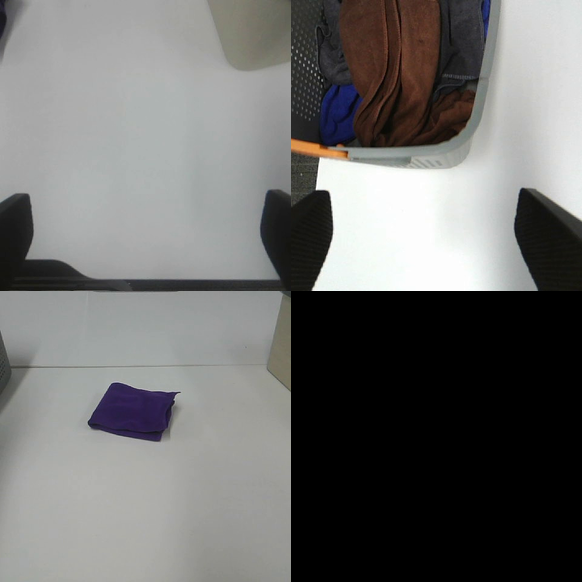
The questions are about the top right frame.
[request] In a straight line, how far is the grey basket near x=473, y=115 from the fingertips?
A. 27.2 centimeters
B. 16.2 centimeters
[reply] B
